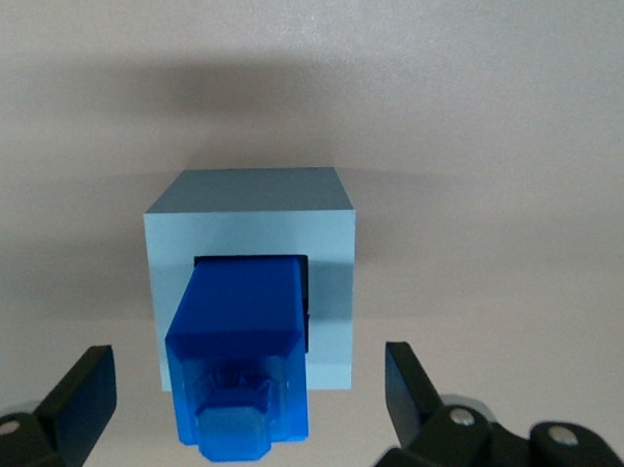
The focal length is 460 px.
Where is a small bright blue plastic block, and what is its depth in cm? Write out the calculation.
Position in the image: (234, 341)
Opposite edges: (168, 361), (304, 356)
Size in pixels = sqrt((304 - 168)**2 + (361 - 356)**2) = 136 px
Real size ~ 4.4 cm
Distance = focal length * real size / size in pixels = 460 * 4.4 / 136 = 14.9 cm
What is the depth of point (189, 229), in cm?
19.8
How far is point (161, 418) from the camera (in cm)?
31.5
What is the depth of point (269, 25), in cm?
25.1
